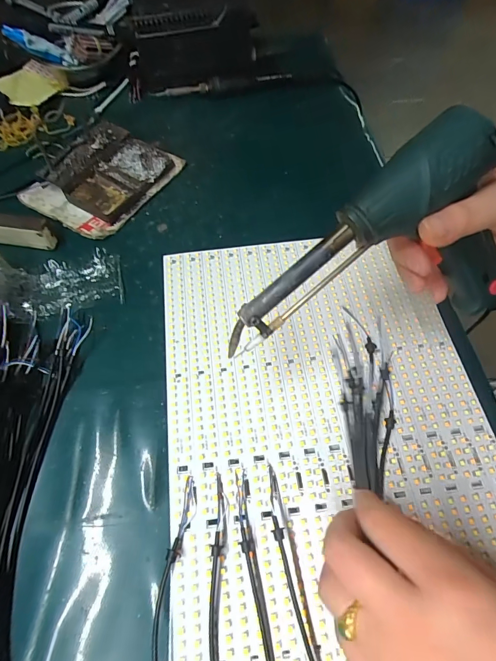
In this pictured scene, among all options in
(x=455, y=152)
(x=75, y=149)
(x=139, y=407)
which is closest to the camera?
(x=455, y=152)

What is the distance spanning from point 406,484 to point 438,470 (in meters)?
0.026

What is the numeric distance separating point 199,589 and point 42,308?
26.3cm

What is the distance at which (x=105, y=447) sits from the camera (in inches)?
11.16

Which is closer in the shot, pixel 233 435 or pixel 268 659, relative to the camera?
pixel 268 659

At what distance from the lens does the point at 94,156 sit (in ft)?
1.330

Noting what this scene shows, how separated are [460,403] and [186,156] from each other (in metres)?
0.388

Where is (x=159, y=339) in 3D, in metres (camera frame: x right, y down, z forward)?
(-0.079, 0.008, 0.332)

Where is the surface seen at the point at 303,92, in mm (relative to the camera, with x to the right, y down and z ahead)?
(76, -326, 507)

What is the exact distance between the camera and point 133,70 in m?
0.504

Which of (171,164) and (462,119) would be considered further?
(171,164)

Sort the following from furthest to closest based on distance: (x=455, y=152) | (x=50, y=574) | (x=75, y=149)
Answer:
(x=75, y=149) > (x=50, y=574) > (x=455, y=152)

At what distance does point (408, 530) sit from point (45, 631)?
0.227m

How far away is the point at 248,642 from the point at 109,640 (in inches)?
3.49

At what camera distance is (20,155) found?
0.435m

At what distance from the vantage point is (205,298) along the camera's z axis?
0.330 meters

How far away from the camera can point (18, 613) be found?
234 mm

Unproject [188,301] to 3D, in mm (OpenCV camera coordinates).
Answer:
(-52, -26, 328)

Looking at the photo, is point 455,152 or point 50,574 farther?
point 50,574

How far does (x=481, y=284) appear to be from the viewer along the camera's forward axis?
10.47 inches

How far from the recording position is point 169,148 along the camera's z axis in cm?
45.4

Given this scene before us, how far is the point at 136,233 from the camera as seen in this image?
390 mm

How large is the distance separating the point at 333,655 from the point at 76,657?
154 millimetres
